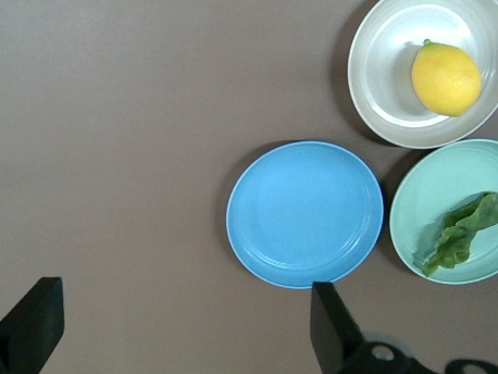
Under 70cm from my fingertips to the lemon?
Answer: yes
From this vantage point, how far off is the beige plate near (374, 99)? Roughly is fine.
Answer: 51cm
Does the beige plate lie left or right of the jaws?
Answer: right
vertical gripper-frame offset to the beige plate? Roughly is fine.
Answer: up: 8cm
